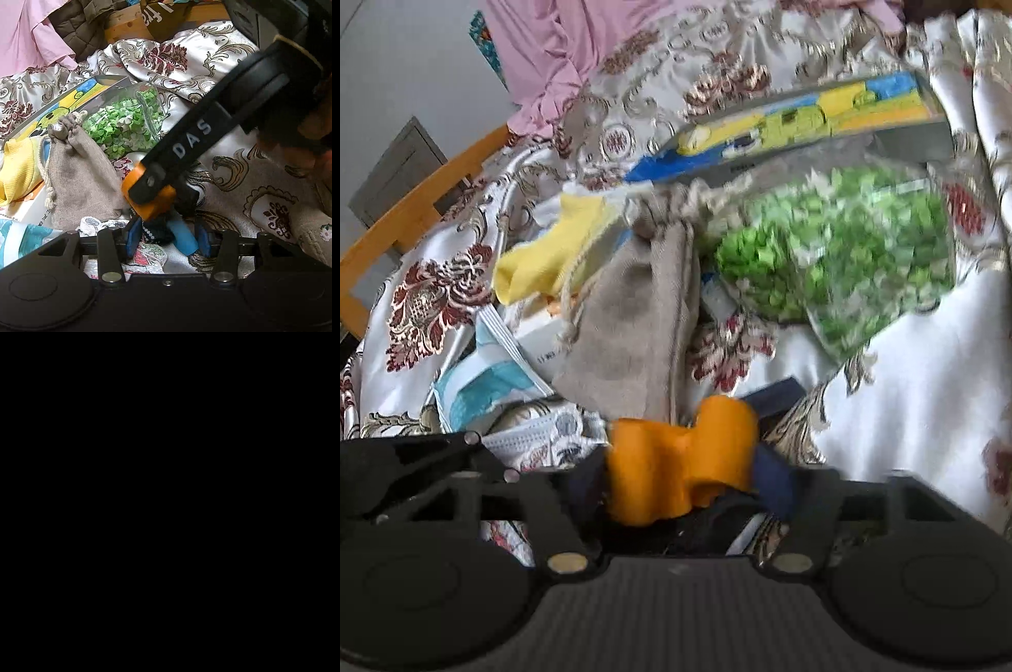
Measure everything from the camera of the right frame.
in the picture how much farther away the wooden bed rail at (367, 248) is than the surface at (800, 354)
Give it in centimetres. -> The wooden bed rail at (367, 248) sits 30.8 cm further back.
in the picture how much farther away the surface at (472, 221) is than the surface at (637, 202)
Give it in centimetres. -> The surface at (472, 221) sits 23.8 cm further back.
in the picture how much farther away the surface at (740, 324) is than the surface at (952, 342)
Give it in centimetres. -> The surface at (740, 324) sits 9.9 cm further back.
in the picture how much farther away the surface at (498, 123) is than the surface at (636, 263)
Give it in centimetres. -> The surface at (498, 123) sits 100.2 cm further back.
What's the spatial distance between the surface at (800, 354) and the wooden bed rail at (367, 248) in centimetres? -> Just about 71.8 cm.
